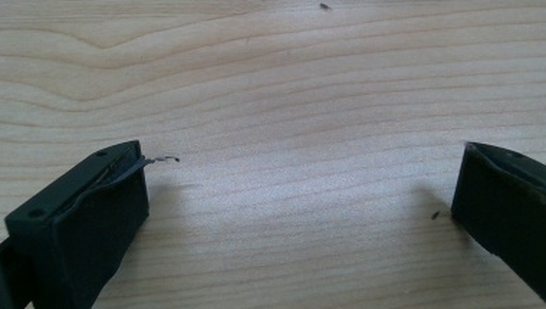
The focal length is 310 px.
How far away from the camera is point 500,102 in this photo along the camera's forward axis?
144 mm

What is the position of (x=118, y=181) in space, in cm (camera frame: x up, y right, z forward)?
(-0.7, -3.9, 7.8)

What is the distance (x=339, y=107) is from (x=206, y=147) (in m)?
0.06

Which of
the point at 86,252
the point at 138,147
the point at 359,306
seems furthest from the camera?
the point at 359,306

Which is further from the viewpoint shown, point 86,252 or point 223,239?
point 223,239

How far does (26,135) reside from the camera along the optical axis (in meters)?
0.14

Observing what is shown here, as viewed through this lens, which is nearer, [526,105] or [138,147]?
[138,147]

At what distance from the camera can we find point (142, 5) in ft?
0.52

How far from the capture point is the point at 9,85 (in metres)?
0.14

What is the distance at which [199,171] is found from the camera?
13.1 centimetres

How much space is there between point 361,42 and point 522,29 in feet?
0.27

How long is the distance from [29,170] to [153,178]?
0.05 m

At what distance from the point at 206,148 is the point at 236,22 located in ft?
0.22

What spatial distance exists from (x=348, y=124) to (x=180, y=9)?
0.339 ft

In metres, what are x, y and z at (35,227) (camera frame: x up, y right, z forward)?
(-0.014, -0.046, 0.059)

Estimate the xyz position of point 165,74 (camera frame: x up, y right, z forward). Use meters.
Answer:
(0.038, -0.051, 0.145)

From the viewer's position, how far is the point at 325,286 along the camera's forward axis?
0.389 ft

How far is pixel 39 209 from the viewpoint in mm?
62

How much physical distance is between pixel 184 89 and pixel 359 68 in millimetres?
83

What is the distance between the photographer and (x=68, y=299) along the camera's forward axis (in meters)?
0.07

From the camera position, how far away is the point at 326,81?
145 millimetres

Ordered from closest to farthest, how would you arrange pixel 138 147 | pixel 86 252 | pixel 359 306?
pixel 86 252, pixel 138 147, pixel 359 306
